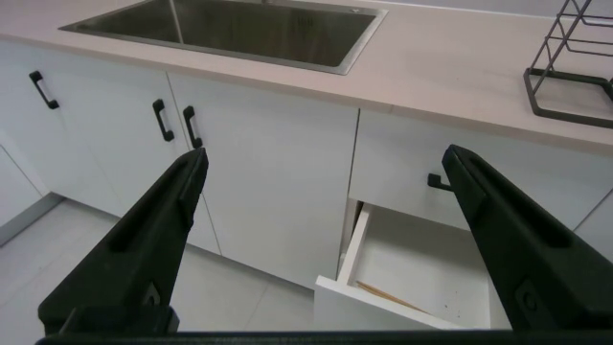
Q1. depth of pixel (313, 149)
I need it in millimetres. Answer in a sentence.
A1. Pixel (313, 149) appears at a camera distance of 604mm.

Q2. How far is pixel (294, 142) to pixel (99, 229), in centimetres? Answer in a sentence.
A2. In the real scene, pixel (294, 142) and pixel (99, 229) are separated by 99.7cm, point to point.

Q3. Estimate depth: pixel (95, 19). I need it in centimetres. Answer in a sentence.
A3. Pixel (95, 19) lies at roughly 78.4cm from the camera.

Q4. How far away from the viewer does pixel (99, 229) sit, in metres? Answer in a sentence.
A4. In camera coordinates, pixel (99, 229) has a depth of 1.187m.

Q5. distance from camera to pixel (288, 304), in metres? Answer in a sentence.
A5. From the lens, pixel (288, 304) is about 1.007m away.

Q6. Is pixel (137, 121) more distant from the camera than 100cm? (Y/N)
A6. N

